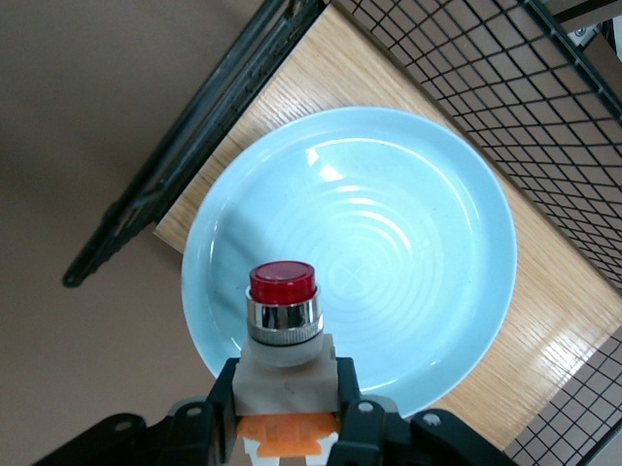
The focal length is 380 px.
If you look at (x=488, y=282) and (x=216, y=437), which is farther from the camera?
(x=488, y=282)

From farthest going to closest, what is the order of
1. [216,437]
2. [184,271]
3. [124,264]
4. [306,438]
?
[124,264], [184,271], [306,438], [216,437]

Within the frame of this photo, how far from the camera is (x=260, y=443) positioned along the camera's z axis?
0.441 ft

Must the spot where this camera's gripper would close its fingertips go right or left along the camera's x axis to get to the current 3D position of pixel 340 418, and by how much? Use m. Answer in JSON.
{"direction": "right", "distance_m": 0.019}

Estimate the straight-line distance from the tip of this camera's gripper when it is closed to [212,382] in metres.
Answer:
0.28

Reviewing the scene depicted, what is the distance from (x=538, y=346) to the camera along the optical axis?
0.26 metres

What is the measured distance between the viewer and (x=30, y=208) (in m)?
0.34

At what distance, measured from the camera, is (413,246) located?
8.68 inches

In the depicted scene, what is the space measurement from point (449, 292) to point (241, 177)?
0.466 feet

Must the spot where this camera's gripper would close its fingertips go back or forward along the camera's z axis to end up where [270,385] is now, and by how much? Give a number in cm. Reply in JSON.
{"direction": "back", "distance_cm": 3.6}

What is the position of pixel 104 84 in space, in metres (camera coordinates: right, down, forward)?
(-0.180, -0.131, 0.321)

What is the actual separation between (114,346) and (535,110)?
0.41 m

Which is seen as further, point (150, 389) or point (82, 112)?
point (150, 389)

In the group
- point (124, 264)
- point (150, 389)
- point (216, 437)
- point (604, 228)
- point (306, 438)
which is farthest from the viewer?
point (150, 389)

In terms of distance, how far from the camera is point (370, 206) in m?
0.21

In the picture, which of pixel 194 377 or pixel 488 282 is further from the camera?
pixel 194 377

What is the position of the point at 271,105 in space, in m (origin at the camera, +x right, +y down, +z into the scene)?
(-0.022, -0.069, 0.196)

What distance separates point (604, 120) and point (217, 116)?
15.1cm

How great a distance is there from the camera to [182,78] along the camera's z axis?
32.9 centimetres

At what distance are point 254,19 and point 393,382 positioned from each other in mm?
217

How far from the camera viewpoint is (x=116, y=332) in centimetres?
37.8

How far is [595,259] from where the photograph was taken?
0.806ft

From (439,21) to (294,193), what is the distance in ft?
0.34

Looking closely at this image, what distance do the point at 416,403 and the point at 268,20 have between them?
8.63 inches

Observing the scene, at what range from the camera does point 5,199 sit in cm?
33.2

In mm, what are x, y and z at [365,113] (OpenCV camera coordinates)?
(25, -60, 182)

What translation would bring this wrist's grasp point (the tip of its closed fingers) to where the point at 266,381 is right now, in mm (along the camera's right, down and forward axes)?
(-6, -13, -36)
